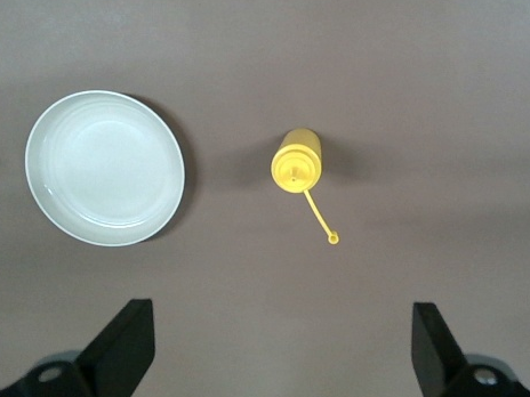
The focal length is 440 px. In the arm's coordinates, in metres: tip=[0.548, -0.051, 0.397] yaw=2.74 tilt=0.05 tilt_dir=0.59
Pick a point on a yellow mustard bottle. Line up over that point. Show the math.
Yellow mustard bottle: pixel (296, 161)
Spot straight below the gripper: (308, 173)
Error right in the image: about -0.011 m
Error up in the image: about 0.013 m
Image right, in the arm's axes = (cos(yaw), sin(yaw)) = (cos(2.74), sin(2.74)) = (-0.920, 0.391)
Image up, in the arm's axes = (-sin(yaw), cos(yaw)) = (-0.391, -0.920)
Move = error right * image right + error up * image up = -0.011 * (-0.920, 0.391) + 0.013 * (-0.391, -0.920) = (0.005, -0.016) m
Goal = tip + move = (0.548, -0.051) + (0.005, -0.016) = (0.553, -0.067) m
Distance to move = sqrt(0.005^2 + (-0.016)^2) = 0.017 m
Already lined up (within 0.02 m)? 0.017 < 0.02, so yes
